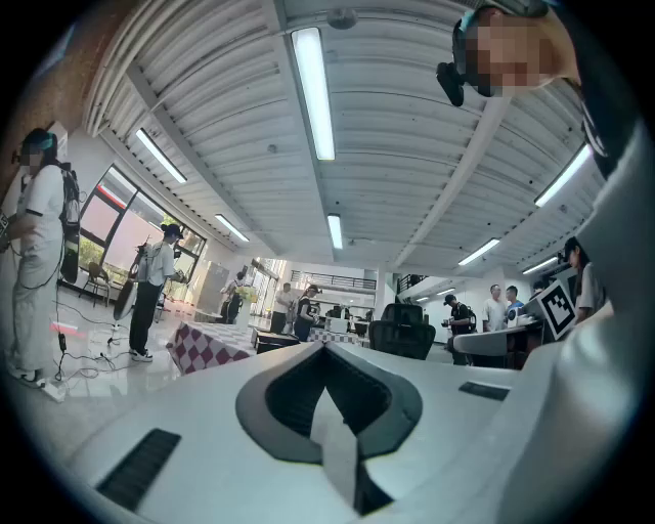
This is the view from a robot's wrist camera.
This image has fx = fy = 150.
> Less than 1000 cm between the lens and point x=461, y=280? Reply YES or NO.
YES
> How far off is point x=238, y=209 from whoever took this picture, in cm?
312
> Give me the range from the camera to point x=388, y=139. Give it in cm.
147
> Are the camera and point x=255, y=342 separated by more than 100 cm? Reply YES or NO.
NO
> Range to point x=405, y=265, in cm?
437
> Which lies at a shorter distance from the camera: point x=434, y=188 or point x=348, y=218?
point x=434, y=188
